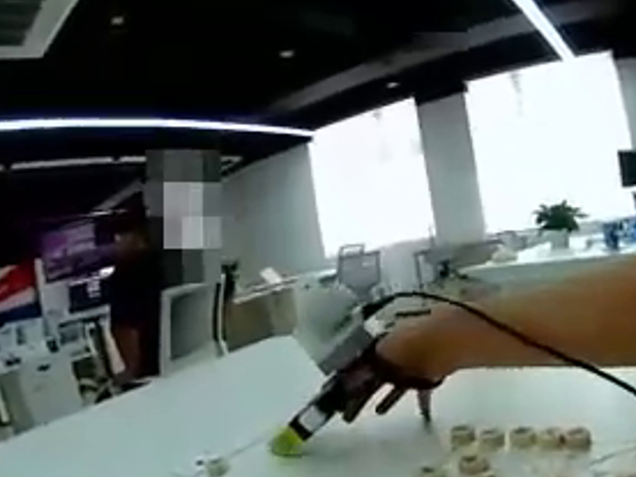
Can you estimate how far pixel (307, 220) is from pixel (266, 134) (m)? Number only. 1.27
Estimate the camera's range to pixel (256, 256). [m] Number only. 6.89
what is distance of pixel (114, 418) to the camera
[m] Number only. 0.84
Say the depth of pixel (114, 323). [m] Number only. 1.78
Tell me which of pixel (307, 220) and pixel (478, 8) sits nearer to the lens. pixel (478, 8)
